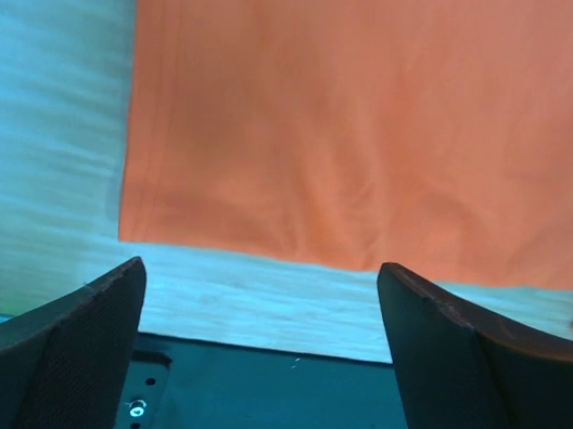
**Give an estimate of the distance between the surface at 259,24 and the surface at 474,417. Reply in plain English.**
In the real scene, the surface at 259,24 and the surface at 474,417 are separated by 0.173 metres, point to point.

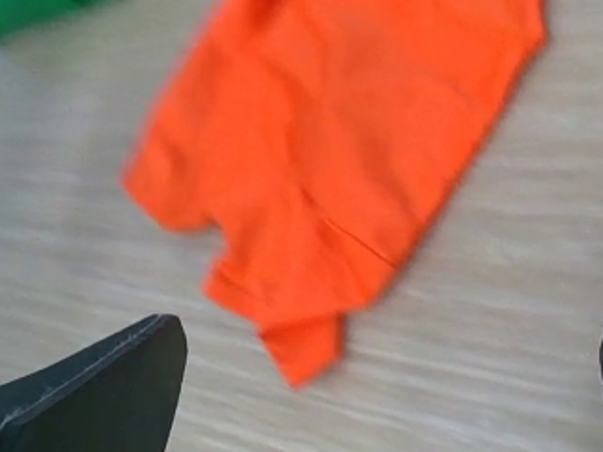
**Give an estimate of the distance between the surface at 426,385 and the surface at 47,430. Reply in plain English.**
In the real scene, the surface at 426,385 and the surface at 47,430 are separated by 0.284 metres, point to point.

